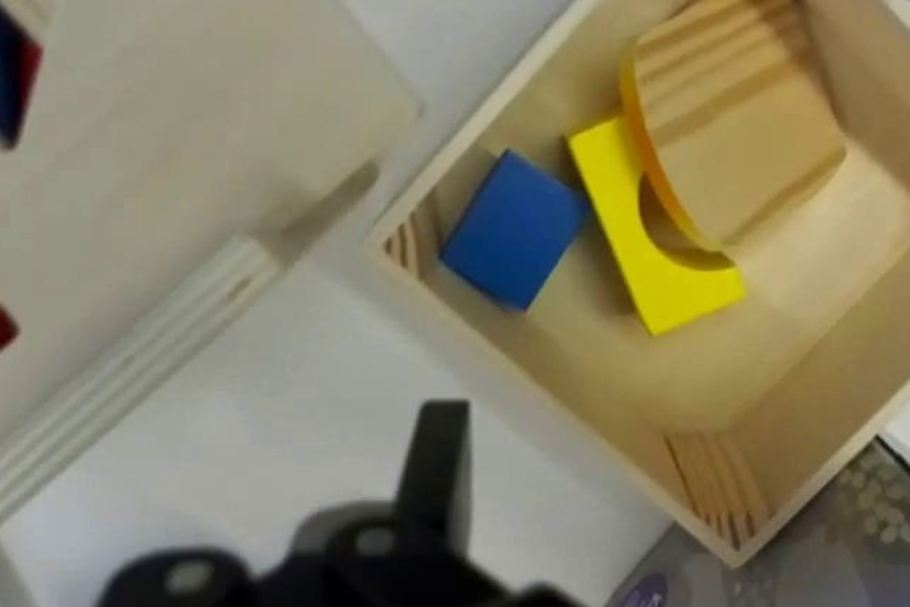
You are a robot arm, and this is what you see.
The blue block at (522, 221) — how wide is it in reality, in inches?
1.2 in
